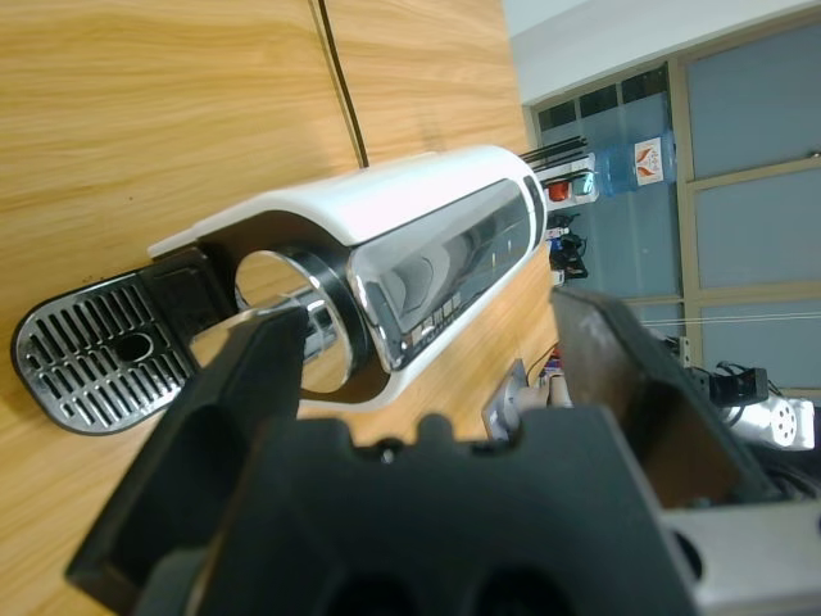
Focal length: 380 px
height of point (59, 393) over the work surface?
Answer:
2.4 cm.
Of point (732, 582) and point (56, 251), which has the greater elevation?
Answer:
Point (732, 582).
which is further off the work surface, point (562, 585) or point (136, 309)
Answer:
Point (562, 585).
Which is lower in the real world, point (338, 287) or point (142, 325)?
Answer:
Point (142, 325).
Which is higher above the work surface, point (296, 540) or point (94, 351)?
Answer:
Point (296, 540).
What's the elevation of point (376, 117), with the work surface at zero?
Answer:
0.0 cm.
